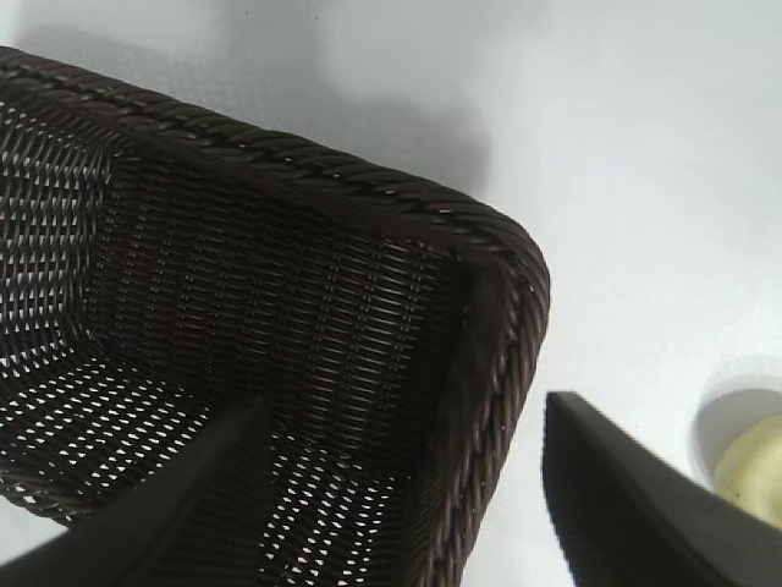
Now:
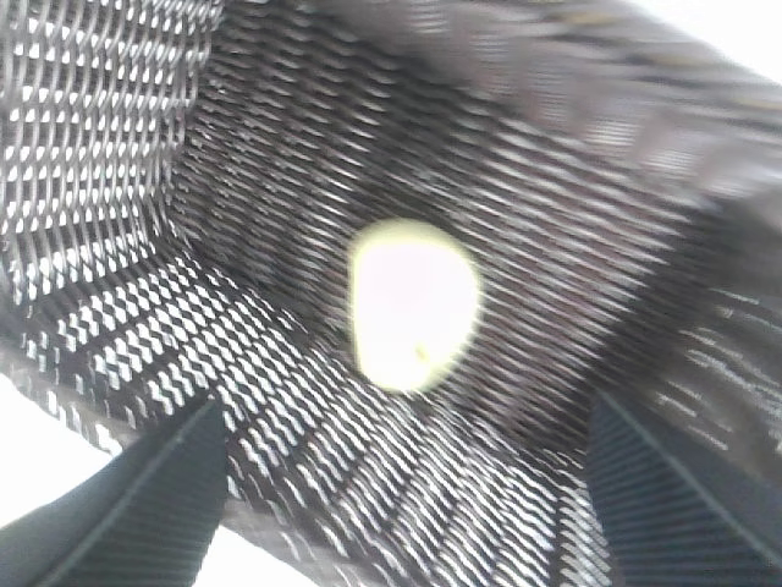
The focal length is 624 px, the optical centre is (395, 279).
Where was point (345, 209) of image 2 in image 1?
[210, 297]
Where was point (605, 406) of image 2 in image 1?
on the gripper
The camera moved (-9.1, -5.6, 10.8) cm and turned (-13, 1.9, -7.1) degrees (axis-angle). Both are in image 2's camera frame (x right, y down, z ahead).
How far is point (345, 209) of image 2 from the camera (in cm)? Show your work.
Same point in image 1: (210, 297)
Lens distortion: small
Corrected for the turn = (210, 297) rotated by (13, -1.9, 7.1) degrees = (191, 128)
Disparity in x = 191 - 345 = -154 px
Pixels from centre = 191 - 395 = -204 px
Depth = (focal length · move right - pixels from centre · move ahead) / disparity = (624 · (-9.1) - (-204) · 10.8) / (-154) = (-5678.4 - (-2203.2)) / (-154) = -3475.2 / (-154) = 22.6 cm
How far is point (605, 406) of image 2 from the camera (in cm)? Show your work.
Same point in image 1: it moves with the camera, so can't triangulate
Depth by eye ≈ 11.2 cm
